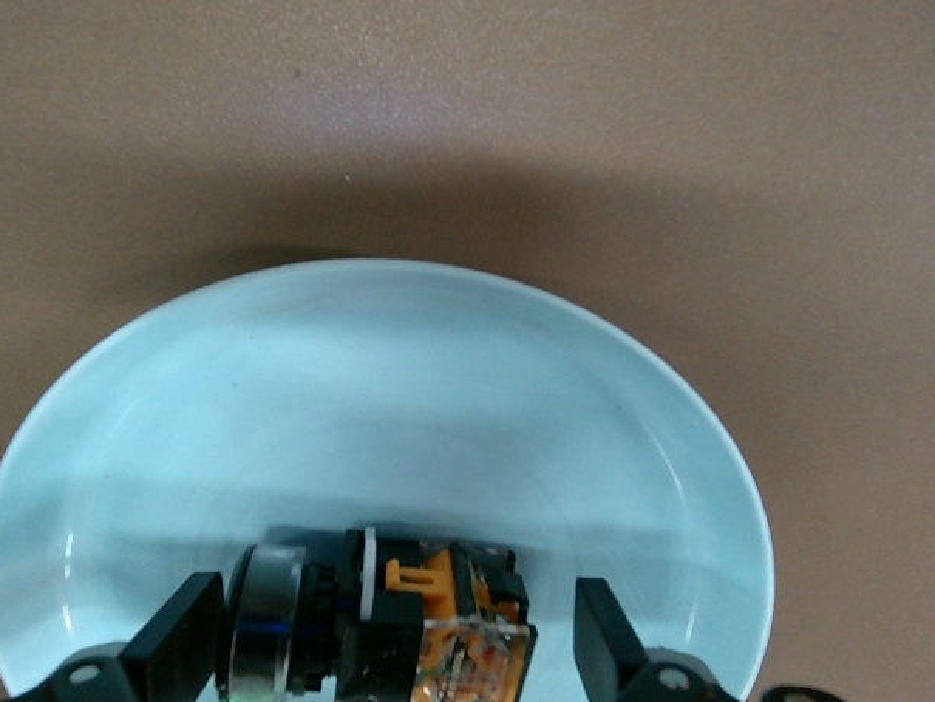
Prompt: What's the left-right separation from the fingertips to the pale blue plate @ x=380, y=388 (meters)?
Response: From here, 0.004 metres to the left.

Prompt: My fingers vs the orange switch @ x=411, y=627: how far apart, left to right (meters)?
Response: Looks like 0.004 metres to the right.

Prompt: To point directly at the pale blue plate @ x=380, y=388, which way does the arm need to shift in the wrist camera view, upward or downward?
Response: Shift up, then it points at the pale blue plate @ x=380, y=388.

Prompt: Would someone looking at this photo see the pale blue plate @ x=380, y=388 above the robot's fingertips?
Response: Yes.

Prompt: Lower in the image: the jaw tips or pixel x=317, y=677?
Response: In the image, pixel x=317, y=677 appears lower than the jaw tips.

